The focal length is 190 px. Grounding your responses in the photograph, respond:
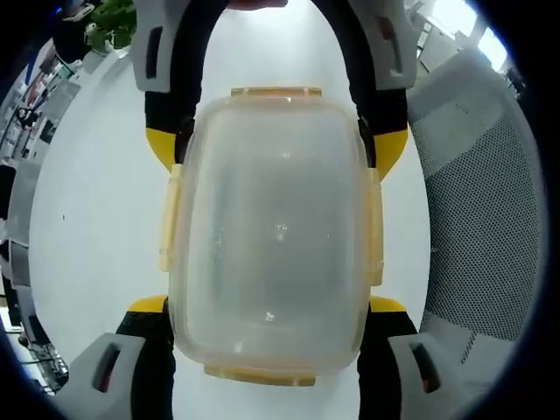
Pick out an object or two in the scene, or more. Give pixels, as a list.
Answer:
- clear plastic container (271,235)
- green plant (109,22)
- grey mesh chair (481,219)
- white table (95,219)

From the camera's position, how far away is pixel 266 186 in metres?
0.140

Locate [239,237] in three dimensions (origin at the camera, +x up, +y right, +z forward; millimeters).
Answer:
(-19, -26, 134)

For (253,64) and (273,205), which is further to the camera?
(253,64)

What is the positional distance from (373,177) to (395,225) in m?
0.095

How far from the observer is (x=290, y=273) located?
128 millimetres

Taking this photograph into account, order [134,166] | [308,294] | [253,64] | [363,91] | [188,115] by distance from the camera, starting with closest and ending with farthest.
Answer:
[363,91] → [188,115] → [308,294] → [134,166] → [253,64]

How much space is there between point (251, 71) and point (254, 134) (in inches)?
6.01

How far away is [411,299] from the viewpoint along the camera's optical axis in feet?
0.444

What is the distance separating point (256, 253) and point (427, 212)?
0.603 feet

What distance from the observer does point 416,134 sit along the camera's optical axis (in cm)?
19.0

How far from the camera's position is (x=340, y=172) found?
138 mm

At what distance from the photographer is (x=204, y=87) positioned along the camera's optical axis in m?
0.207

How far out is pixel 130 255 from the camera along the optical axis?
0.536 feet

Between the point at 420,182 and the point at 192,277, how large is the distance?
243 mm

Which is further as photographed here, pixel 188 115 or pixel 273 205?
pixel 273 205

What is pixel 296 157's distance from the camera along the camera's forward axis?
0.466ft

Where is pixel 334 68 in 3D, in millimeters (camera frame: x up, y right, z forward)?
(211, 87, 202)
